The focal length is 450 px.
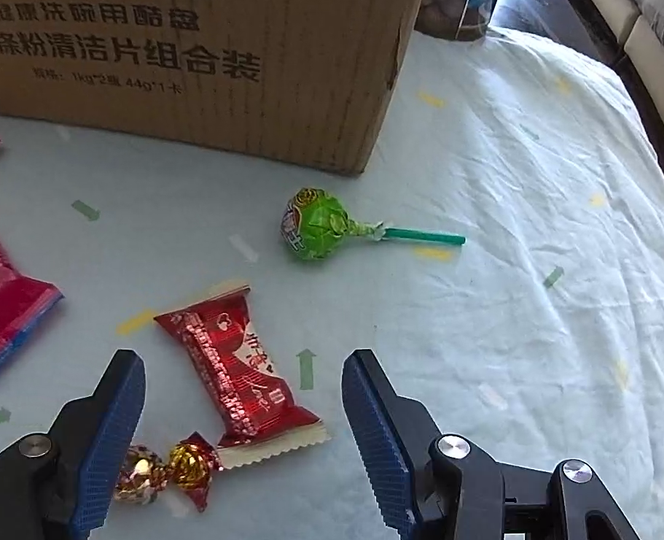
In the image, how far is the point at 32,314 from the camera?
0.430 feet

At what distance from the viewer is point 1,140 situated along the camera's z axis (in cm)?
17.1

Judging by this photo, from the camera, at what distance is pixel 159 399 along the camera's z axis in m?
0.14

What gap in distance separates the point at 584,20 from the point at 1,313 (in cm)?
173.1

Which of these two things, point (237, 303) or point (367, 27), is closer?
point (367, 27)

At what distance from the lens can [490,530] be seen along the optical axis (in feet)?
0.20

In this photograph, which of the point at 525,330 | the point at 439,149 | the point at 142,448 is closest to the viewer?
the point at 142,448

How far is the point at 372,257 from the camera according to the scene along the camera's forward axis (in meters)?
0.18

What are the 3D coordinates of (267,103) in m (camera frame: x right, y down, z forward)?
(-0.022, -0.061, 0.158)

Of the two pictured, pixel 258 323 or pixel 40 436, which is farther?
pixel 258 323

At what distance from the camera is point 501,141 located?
0.731ft

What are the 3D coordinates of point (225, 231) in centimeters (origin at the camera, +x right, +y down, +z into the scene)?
(-4.1, -1.5, 17.1)

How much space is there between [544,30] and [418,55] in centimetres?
16.9

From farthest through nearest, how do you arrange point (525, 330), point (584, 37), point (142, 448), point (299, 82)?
point (584, 37) → point (525, 330) → point (299, 82) → point (142, 448)

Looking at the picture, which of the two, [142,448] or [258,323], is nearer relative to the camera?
[142,448]

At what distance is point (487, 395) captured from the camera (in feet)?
0.52

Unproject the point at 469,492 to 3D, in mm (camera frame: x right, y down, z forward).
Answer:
(26, 39, 71)

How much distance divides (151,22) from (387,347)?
141 millimetres

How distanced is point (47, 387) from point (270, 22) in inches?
5.66

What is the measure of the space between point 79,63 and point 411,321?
6.49 inches

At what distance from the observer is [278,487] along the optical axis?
0.431ft

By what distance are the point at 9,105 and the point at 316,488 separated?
8.60 inches

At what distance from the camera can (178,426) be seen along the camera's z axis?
134 mm
